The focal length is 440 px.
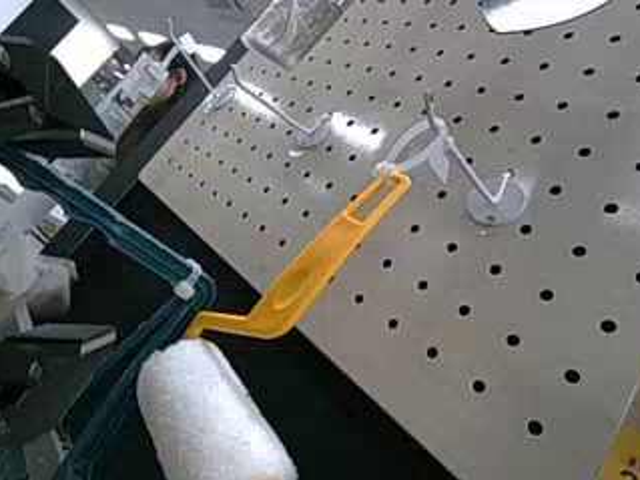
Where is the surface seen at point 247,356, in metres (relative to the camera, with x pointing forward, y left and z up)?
(0.326, 0.055, -0.088)

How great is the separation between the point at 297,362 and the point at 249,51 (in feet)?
1.360

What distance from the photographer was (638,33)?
28.3 centimetres

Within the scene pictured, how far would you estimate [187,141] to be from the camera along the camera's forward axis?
51.3cm

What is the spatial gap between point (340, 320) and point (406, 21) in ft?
0.975

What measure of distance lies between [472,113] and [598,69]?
0.254 ft

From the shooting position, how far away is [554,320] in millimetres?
222

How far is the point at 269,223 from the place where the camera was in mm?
363

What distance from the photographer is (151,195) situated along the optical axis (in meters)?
0.498

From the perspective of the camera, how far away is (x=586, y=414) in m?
0.197

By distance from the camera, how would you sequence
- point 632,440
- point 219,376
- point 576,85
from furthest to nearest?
point 576,85 → point 219,376 → point 632,440

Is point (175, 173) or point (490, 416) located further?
point (175, 173)

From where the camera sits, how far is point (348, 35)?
1.492 ft

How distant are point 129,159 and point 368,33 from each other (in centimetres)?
34.9

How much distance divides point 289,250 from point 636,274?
0.214m

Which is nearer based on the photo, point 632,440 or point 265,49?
point 632,440

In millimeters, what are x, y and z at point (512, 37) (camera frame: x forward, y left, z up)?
(335, -145, 153)

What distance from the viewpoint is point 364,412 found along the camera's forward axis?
258 millimetres

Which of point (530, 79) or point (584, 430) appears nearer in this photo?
point (584, 430)

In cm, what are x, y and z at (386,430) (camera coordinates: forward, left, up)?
(24.6, -3.7, -10.7)

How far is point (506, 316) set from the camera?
0.234 m

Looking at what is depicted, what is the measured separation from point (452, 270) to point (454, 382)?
0.065m

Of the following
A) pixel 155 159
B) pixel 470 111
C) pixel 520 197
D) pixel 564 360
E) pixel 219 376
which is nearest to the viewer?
pixel 219 376
